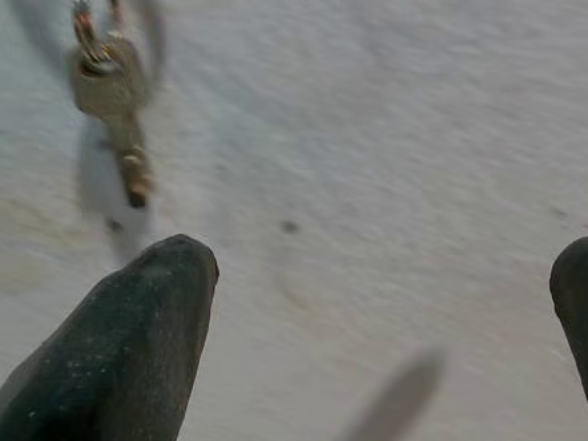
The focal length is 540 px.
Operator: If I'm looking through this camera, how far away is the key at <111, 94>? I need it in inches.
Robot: 4.7 in
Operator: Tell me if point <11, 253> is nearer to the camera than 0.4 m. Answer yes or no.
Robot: yes
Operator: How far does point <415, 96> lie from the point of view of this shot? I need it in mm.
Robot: 107 mm
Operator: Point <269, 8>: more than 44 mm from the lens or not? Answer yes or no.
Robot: yes
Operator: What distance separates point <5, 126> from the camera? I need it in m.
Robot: 0.132 m
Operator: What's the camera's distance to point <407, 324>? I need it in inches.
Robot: 5.7 in
